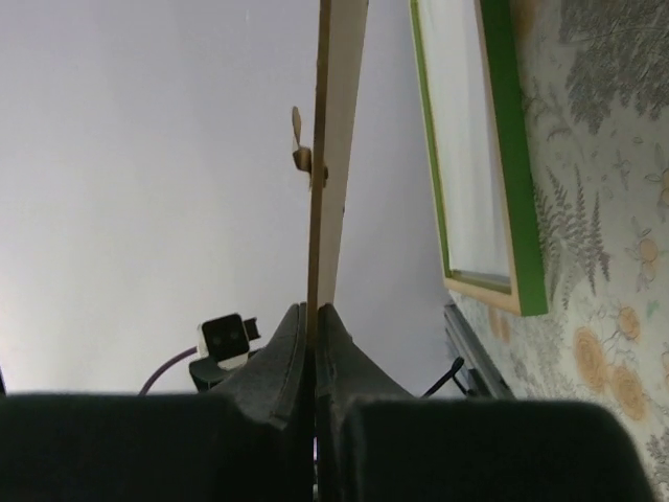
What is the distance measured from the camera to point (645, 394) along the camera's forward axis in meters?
0.23

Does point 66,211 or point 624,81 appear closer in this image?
point 624,81

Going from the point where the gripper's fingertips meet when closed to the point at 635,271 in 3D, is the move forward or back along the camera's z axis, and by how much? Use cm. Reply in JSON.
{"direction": "forward", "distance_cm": 7.6}

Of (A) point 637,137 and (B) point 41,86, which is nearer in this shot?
(A) point 637,137

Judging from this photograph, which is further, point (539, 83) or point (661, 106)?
point (539, 83)

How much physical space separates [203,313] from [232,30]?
498mm

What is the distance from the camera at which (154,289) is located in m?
0.84

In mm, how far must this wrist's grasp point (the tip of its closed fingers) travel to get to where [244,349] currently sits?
308

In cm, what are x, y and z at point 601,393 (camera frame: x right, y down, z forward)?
(15.9, 8.5, 27.4)

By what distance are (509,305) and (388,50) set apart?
514mm

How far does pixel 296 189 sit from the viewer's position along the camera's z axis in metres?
0.79

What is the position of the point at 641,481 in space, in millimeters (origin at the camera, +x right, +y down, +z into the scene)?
(21, 15, 31)

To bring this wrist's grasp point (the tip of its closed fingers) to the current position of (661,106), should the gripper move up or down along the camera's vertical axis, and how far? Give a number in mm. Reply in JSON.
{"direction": "up", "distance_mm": 80}

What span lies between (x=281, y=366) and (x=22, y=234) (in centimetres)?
94.1

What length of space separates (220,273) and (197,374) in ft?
1.56

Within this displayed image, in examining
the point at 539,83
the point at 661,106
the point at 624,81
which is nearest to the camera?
the point at 661,106

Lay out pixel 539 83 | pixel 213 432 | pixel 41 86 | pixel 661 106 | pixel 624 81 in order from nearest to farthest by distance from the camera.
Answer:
pixel 213 432 → pixel 661 106 → pixel 624 81 → pixel 539 83 → pixel 41 86

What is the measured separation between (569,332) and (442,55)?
404mm

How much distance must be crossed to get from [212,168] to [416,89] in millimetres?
367

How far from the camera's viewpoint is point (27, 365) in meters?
0.89

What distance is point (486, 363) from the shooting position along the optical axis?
560 mm

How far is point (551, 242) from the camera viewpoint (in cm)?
32.0

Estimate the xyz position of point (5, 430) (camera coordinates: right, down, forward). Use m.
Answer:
(-0.024, 0.013, 0.031)

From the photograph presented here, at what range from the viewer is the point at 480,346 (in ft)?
1.94

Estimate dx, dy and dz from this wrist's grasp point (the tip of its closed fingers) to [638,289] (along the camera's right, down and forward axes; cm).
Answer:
(15.5, -0.2, 7.5)

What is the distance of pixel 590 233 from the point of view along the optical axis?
265 mm

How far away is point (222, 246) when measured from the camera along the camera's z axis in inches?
32.01
